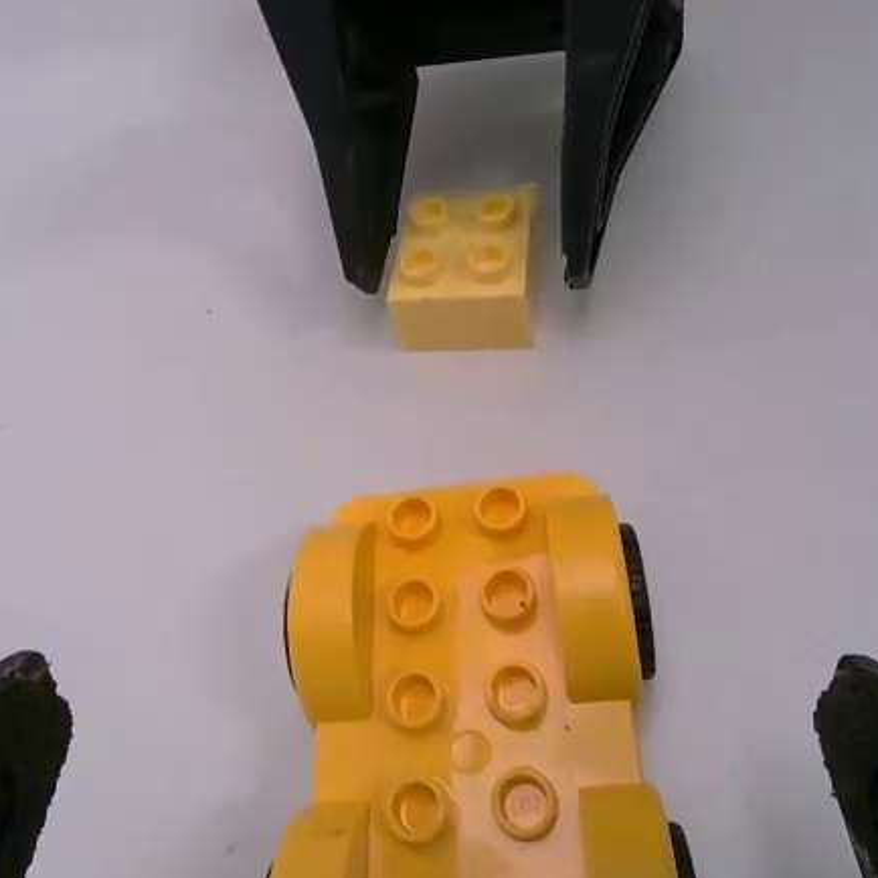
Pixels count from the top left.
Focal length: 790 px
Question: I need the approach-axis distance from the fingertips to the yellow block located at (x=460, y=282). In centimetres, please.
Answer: 10.6cm.

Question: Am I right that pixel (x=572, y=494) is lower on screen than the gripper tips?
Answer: No.

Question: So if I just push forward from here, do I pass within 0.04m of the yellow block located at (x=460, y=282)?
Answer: Yes.

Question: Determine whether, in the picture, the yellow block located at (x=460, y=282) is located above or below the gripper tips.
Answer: Above.

